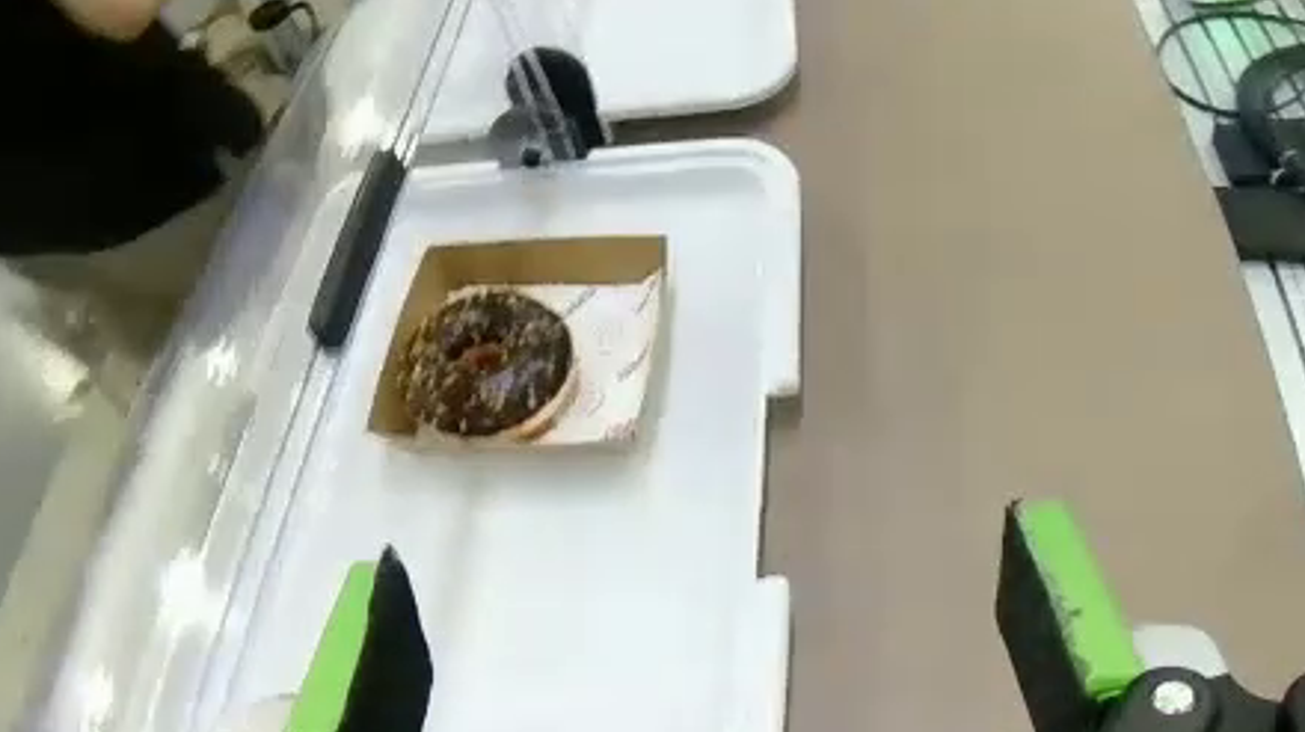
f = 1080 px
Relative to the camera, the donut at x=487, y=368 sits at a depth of 54.1 centimetres.
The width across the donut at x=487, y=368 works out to 8.8 centimetres.
